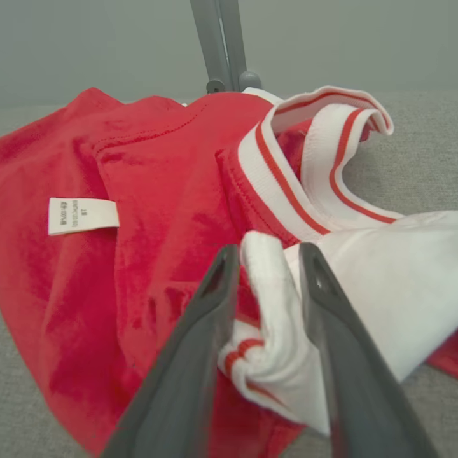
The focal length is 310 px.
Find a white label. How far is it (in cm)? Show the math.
Location: (77, 215)
Edges: (49, 216), (117, 216)
Size in pixels = 117 - 49 = 68 px
True size ≈ 3.3 cm
Depth = focal length * true size / size in pixels = 310 * 3.3 / 68 = 15.0 cm
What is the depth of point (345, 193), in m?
0.15
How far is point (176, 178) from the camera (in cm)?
17.8
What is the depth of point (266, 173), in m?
0.13
